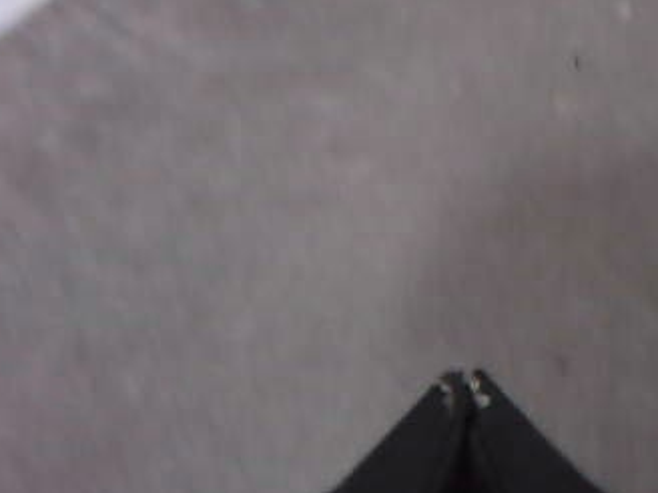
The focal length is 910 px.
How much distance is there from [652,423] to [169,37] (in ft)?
1.210

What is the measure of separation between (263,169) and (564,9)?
241mm

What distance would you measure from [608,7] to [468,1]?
88 millimetres

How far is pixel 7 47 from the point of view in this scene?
21.26 inches

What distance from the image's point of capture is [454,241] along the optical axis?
36.4 cm

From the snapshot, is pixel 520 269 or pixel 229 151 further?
pixel 229 151

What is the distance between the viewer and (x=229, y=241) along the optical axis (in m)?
0.376

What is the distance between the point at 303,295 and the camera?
1.132 ft

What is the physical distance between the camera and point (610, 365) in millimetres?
302

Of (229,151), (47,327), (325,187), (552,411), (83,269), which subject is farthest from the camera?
(229,151)

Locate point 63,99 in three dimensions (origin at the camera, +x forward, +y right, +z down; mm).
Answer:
(485, -132, -75)

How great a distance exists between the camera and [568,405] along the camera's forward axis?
29.0cm

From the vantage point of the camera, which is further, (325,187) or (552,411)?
(325,187)

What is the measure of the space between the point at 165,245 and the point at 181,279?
2.5cm

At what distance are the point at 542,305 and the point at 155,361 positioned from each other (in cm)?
13.8

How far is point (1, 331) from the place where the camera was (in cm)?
34.4

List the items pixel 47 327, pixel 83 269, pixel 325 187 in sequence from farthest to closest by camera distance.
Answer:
pixel 325 187 > pixel 83 269 > pixel 47 327

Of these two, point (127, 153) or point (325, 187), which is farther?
point (127, 153)

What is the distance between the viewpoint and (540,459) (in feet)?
0.329

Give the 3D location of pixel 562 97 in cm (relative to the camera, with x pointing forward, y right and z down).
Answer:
(45.4, 11.9, -7.7)

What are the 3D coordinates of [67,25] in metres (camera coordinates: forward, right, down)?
(0.562, -0.152, -0.131)

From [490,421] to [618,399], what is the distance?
19.5 cm

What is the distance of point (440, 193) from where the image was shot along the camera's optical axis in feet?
1.288
